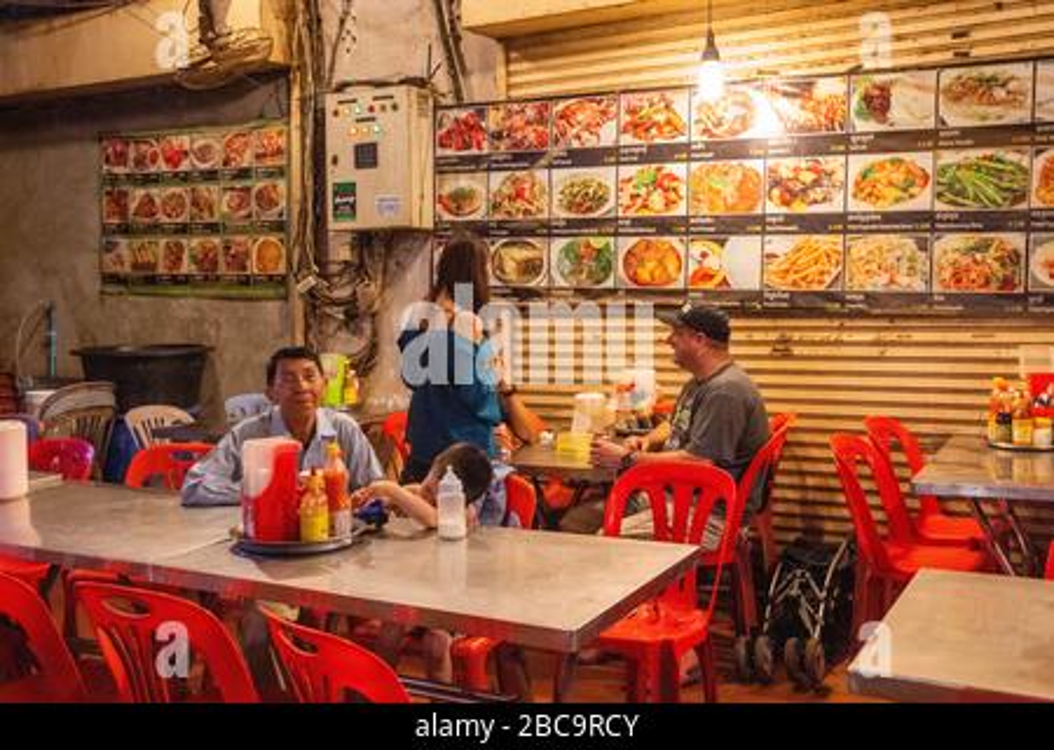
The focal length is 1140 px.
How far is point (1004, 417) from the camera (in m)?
4.887
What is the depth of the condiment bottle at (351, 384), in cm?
673.8
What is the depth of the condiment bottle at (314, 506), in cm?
303.7
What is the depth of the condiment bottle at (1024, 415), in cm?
480.5
